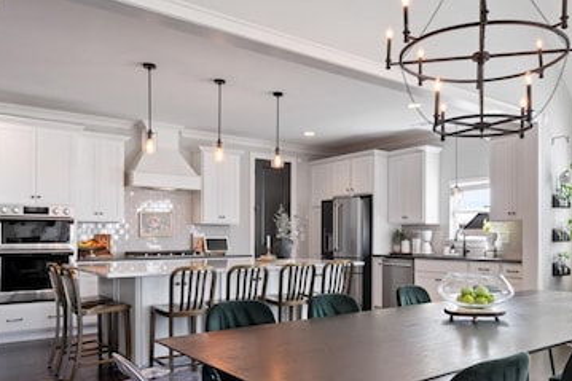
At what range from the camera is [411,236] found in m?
7.39

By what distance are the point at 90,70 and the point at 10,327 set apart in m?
2.87

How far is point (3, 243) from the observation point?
19.3 feet

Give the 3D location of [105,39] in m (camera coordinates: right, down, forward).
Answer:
(-1.33, -1.12, 4.23)

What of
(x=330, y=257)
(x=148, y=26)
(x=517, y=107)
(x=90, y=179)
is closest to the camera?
(x=148, y=26)

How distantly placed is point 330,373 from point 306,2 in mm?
2551

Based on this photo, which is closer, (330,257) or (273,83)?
(273,83)

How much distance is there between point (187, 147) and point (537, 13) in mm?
4797

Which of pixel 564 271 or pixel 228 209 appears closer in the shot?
pixel 564 271

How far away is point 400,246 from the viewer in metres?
7.38

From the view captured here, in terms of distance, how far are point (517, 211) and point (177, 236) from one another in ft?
14.9

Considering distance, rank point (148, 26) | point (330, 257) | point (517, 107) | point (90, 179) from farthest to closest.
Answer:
point (330, 257) > point (90, 179) > point (517, 107) > point (148, 26)

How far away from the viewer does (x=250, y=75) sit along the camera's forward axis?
5.03 meters

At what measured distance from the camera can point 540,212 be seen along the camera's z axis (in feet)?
16.2

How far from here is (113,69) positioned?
4956 millimetres

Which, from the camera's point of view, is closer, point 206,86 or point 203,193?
point 206,86

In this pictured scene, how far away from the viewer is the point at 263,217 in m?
8.12

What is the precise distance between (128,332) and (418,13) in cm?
337

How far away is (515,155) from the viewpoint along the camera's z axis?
5.31 meters

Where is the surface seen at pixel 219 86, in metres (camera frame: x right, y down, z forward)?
(-0.64, -1.02, 5.44)

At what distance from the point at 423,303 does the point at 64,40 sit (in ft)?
10.9

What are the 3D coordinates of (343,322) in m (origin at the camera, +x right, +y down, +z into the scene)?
(0.29, 0.67, 2.54)

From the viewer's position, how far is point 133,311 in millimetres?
4233
